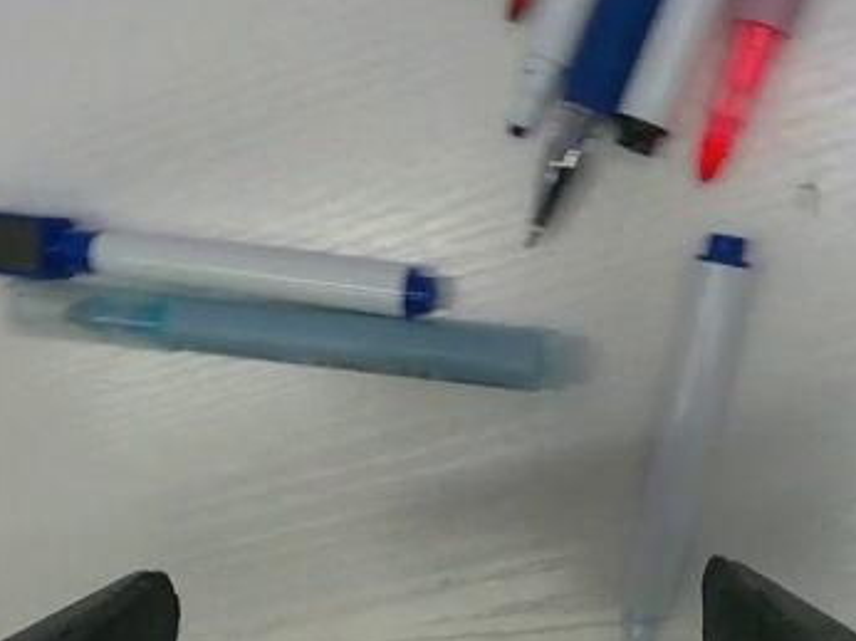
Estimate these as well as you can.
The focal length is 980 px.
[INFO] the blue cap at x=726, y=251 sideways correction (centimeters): right by 5
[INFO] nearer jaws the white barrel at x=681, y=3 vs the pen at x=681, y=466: pen
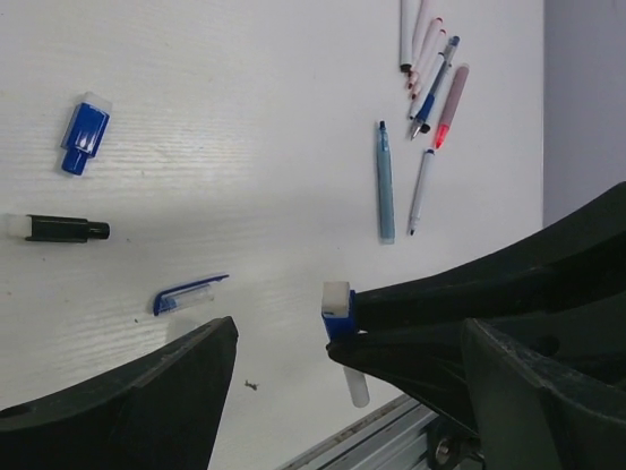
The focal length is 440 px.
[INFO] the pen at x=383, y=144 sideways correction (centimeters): right by 2
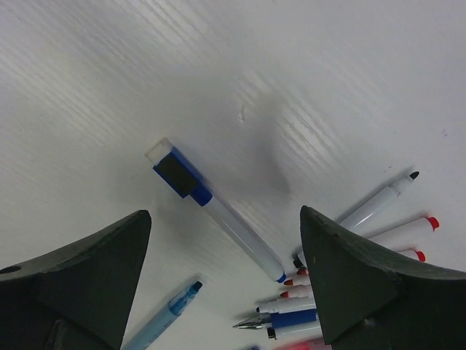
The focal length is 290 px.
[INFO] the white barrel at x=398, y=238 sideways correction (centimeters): right by 11
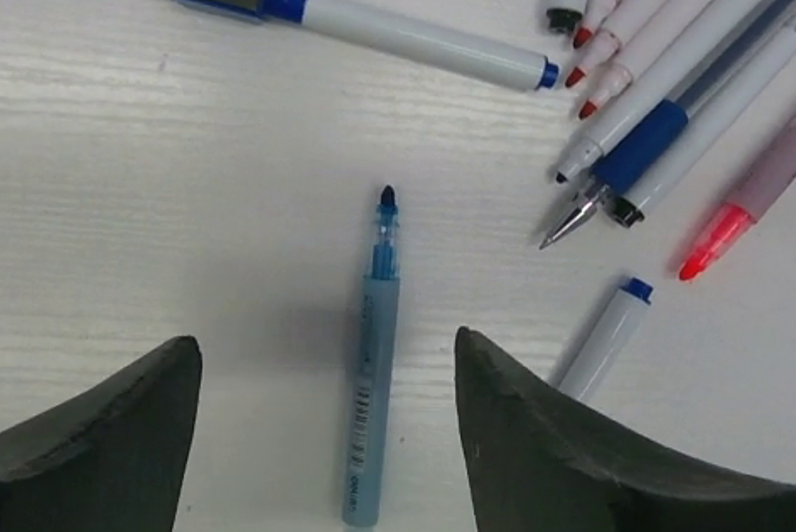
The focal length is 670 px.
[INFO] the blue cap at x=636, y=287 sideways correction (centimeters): right by 9
